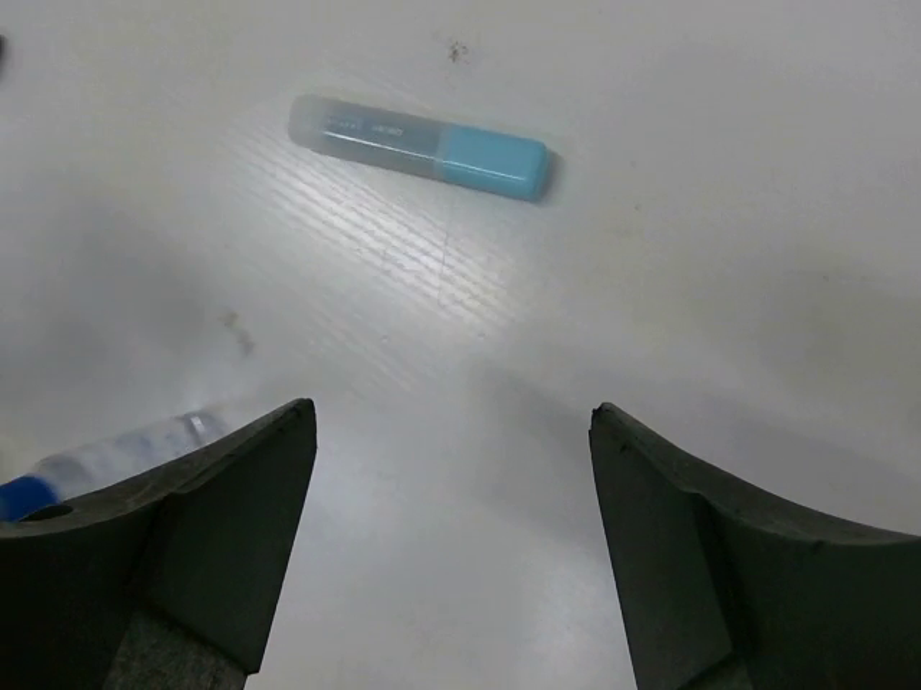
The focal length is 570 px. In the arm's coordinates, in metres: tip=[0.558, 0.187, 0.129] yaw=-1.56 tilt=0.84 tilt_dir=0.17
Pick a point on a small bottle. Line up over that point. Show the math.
Small bottle: at (455, 154)
Spot straight below the gripper: (503, 372)
Offset right in the picture ≈ -0.018 m
Offset up in the picture ≈ 0.093 m
Picture right, in the arm's axes = (cos(yaw), sin(yaw)) = (cos(-1.56), sin(-1.56)) = (0.011, -1.000)
Picture up, in the arm's axes = (-sin(yaw), cos(yaw)) = (1.000, 0.011)
Move = offset right × picture right + offset up × picture up = -0.018 × (0.011, -1.000) + 0.093 × (1.000, 0.011) = (0.093, 0.019) m
New position = tip + move = (0.558, 0.187) + (0.093, 0.019) = (0.651, 0.206) m
Distance to move = √(0.093² + 0.019²) = 0.095 m
Lined up before the move (within 0.02 m)? 0.095 ≥ 0.02, so no
